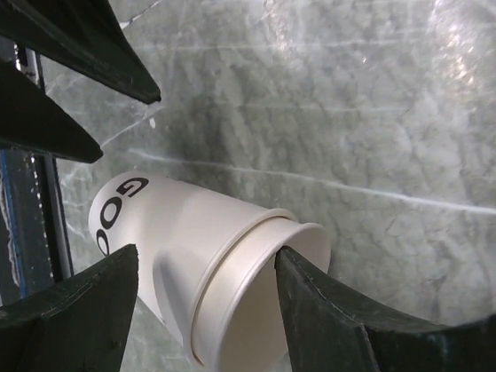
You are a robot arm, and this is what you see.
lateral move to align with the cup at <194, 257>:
Left by 5 mm
